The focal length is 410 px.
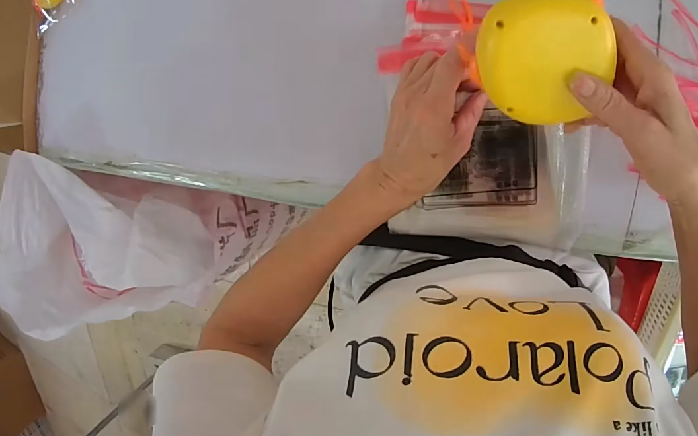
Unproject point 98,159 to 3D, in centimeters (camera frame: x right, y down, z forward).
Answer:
(-34.3, -7.6, 47.5)

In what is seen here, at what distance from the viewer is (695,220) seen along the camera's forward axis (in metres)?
0.19

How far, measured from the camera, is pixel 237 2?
1.203ft

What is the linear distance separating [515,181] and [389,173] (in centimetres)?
11.1

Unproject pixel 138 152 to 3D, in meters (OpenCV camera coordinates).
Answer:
(-0.260, -0.077, 0.450)

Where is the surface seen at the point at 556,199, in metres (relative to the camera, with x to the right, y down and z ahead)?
(0.170, -0.015, 0.305)

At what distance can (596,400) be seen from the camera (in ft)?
0.53

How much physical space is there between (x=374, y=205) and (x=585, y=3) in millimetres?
209

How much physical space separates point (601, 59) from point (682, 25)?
0.19 metres

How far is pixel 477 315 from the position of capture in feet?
0.69

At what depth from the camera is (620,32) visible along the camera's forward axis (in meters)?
0.18

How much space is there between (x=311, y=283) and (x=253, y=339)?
0.07 meters

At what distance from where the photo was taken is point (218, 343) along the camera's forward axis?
1.045ft

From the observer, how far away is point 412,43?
0.32m

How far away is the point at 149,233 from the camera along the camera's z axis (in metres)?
0.46

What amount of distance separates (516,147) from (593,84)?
0.13 meters

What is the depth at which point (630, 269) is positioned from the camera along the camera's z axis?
0.61 m

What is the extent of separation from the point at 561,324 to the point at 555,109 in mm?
125
